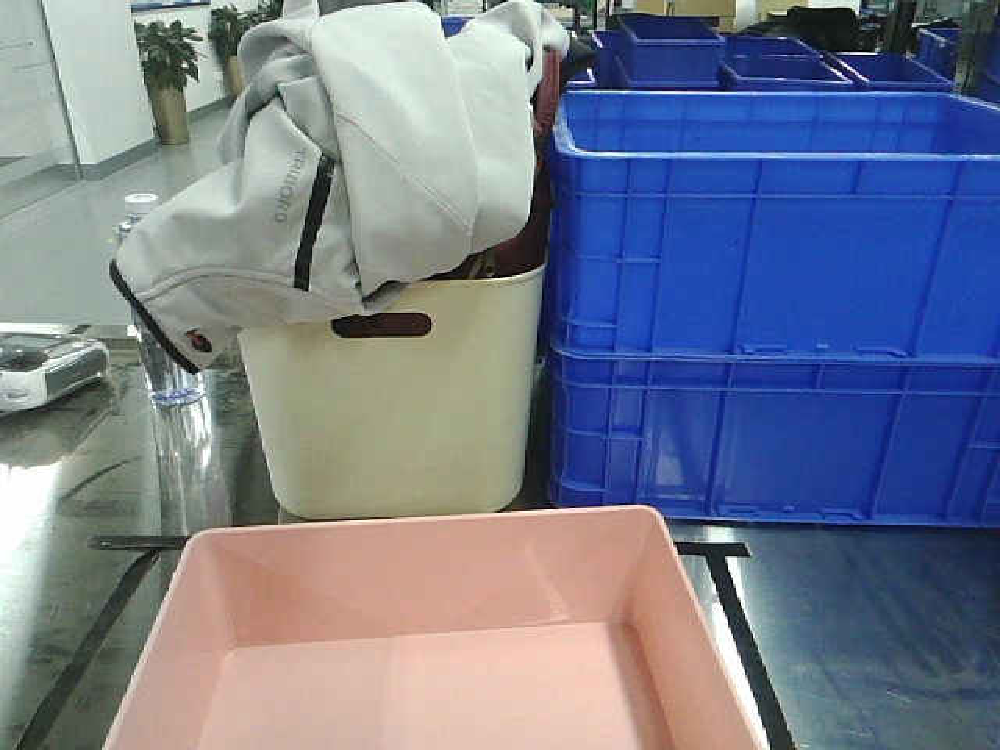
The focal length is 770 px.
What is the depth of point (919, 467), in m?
0.660
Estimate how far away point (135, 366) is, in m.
0.975
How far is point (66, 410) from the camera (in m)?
0.865
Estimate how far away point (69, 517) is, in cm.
69.8
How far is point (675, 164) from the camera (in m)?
0.550
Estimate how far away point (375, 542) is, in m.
0.533
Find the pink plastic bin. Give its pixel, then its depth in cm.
(586, 622), 57.4 cm
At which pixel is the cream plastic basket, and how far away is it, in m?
(419, 402), 0.626 m
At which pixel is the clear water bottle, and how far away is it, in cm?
(174, 383), 86.5 cm
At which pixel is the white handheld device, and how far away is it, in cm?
(38, 369), 82.8 cm
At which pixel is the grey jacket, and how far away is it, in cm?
(364, 152), 45.9 cm
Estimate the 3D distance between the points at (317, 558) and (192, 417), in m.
0.400
